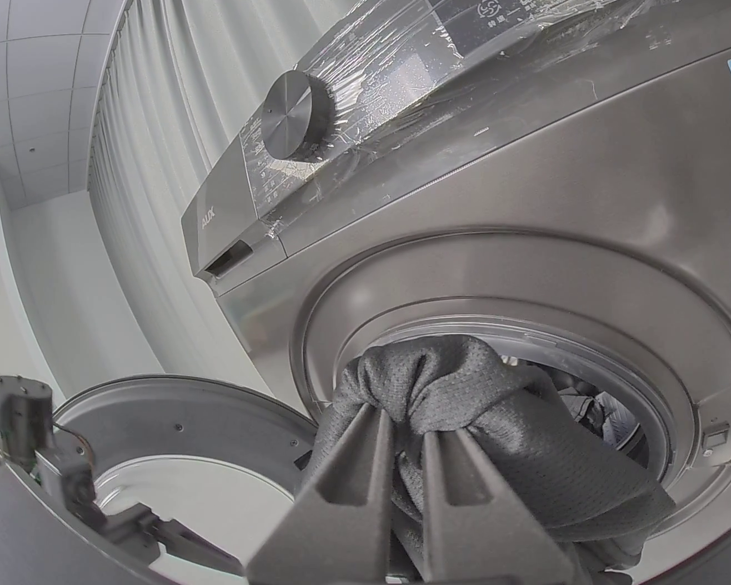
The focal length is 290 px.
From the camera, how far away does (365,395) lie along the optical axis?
0.083m

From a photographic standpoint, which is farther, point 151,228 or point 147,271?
point 147,271

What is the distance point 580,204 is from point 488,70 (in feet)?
0.261

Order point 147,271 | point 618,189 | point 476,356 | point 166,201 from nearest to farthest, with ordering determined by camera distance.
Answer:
point 476,356 → point 618,189 → point 166,201 → point 147,271

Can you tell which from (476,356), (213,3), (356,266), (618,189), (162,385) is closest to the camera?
(476,356)

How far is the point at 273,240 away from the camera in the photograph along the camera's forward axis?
0.250 meters

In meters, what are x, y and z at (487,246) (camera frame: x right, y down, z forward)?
(0.071, -0.025, 0.156)

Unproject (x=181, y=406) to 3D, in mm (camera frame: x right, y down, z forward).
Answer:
(-202, 131, 288)

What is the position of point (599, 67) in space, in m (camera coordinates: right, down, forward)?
(0.101, -0.095, 0.075)

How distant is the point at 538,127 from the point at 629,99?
46mm

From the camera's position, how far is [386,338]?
0.232 metres

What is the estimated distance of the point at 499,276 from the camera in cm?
16.3

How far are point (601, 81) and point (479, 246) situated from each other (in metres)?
0.108

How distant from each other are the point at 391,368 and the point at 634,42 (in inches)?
6.50

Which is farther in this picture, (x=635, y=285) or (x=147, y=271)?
(x=147, y=271)

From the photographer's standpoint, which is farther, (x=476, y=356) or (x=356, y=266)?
(x=356, y=266)

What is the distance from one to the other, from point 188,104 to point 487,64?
146.7cm

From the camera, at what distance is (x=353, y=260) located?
8.44 inches

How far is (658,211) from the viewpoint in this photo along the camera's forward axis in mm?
91

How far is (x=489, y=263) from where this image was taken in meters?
0.161

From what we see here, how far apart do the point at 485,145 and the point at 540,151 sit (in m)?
0.028

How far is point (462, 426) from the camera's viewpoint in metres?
0.066

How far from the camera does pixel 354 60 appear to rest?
0.138 metres
